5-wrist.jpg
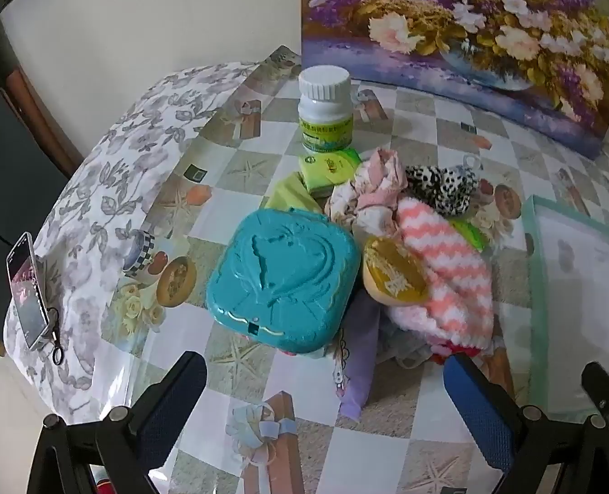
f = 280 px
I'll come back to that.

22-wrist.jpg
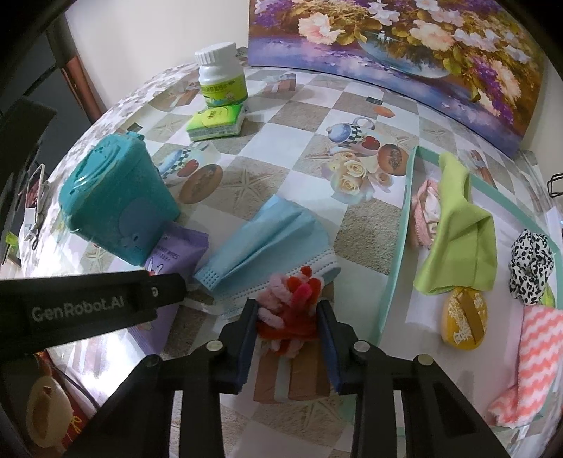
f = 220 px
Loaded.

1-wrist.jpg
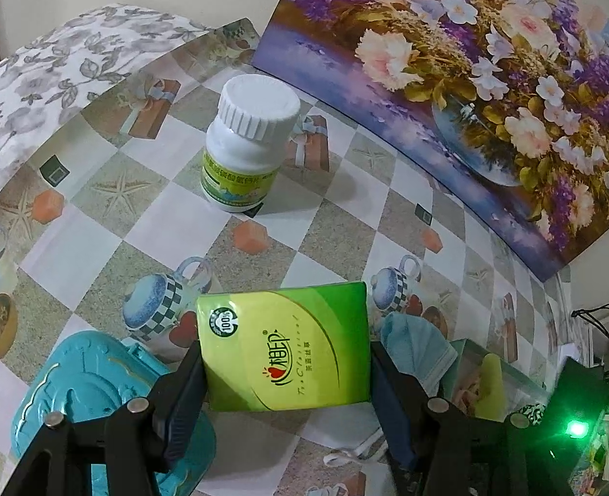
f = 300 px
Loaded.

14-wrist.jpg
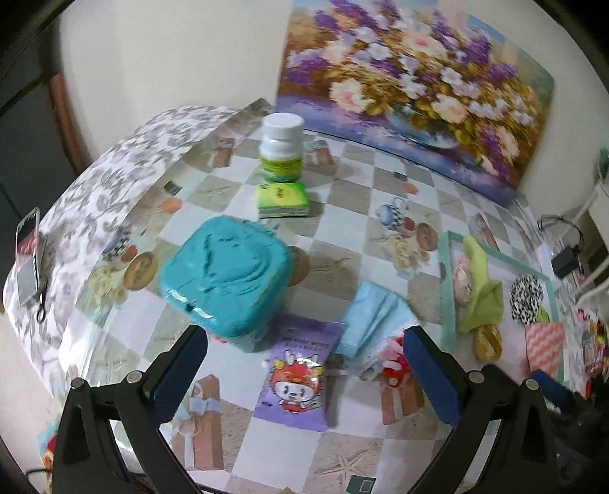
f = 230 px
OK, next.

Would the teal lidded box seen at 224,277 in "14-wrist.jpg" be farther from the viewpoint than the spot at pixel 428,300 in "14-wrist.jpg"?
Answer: No.
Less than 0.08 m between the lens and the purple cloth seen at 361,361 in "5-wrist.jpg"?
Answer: No.
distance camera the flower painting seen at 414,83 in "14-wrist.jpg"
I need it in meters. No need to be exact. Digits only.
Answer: 0.31
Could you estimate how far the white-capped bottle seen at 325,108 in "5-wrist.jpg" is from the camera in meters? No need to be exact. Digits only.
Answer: 0.25
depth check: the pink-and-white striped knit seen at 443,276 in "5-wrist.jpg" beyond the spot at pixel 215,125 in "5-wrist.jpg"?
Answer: No.
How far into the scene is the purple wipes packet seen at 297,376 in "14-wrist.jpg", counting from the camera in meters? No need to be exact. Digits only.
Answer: 0.17
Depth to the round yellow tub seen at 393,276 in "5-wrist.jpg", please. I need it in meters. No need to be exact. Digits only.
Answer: 0.16
